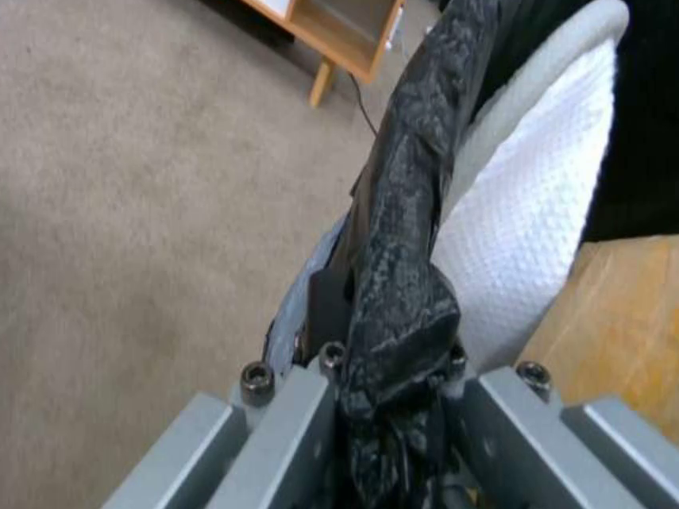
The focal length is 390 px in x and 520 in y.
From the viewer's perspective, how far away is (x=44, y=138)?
0.72 m

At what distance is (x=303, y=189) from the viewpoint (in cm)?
99.8

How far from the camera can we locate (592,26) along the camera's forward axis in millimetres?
115

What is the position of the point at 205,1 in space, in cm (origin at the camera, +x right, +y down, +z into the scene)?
(-46.1, -65.4, 132.9)

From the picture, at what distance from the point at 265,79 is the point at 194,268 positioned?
67.2 cm

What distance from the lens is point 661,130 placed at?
153mm

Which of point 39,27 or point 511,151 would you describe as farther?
point 39,27

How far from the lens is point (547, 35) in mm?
130

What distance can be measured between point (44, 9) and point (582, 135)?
120.0 cm

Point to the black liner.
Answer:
[403,297]

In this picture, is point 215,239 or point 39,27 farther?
point 39,27

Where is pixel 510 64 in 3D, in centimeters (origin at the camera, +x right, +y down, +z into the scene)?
(5.4, -4.5, 12.5)

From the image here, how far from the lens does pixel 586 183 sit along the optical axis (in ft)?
0.40

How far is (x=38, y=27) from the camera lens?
87.9cm

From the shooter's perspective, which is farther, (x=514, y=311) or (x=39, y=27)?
(x=39, y=27)

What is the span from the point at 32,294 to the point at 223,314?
0.921ft

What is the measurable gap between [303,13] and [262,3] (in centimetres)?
15.4

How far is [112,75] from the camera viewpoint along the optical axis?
0.91m
